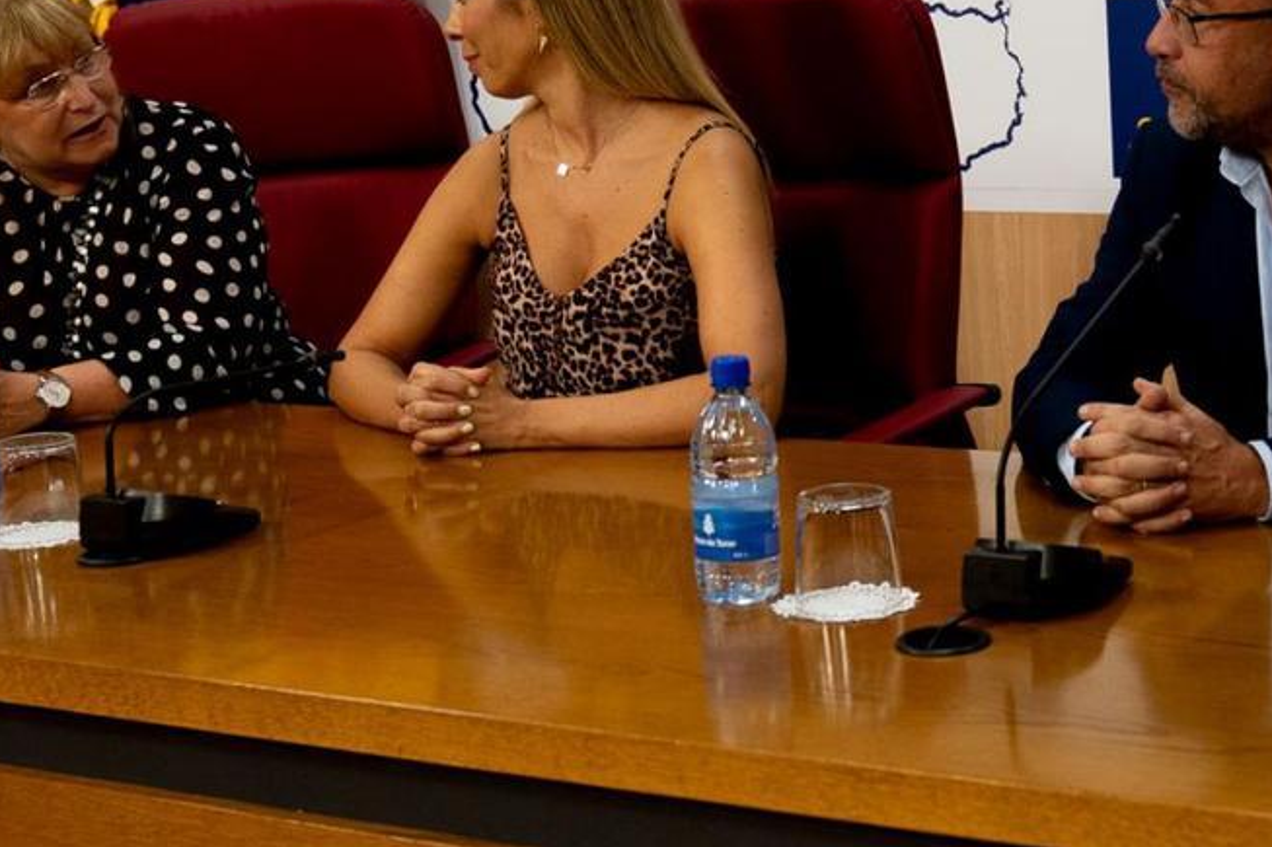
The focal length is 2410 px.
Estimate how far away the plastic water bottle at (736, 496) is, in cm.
174.2
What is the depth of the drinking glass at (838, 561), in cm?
174.4
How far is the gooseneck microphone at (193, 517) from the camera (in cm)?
199.8
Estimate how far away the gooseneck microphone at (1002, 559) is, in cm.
166.4
